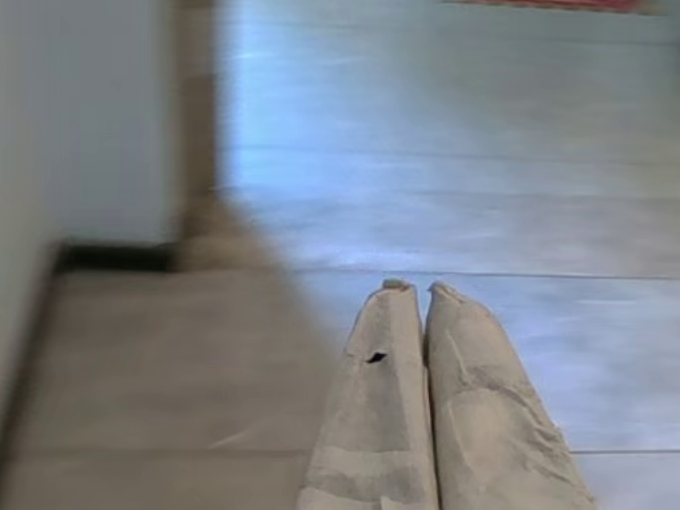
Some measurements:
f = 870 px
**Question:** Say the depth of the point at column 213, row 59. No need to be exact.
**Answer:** 1.4 m.

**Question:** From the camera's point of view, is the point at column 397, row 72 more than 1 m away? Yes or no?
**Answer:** Yes.

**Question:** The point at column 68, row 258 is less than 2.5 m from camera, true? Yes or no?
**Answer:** Yes.

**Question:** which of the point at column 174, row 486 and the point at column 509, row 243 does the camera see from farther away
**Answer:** The point at column 509, row 243.

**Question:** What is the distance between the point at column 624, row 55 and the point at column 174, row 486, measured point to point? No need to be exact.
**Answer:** 1.7 m.

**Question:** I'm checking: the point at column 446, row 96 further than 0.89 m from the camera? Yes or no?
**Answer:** Yes.

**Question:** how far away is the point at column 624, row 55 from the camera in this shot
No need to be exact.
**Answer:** 2.3 m.

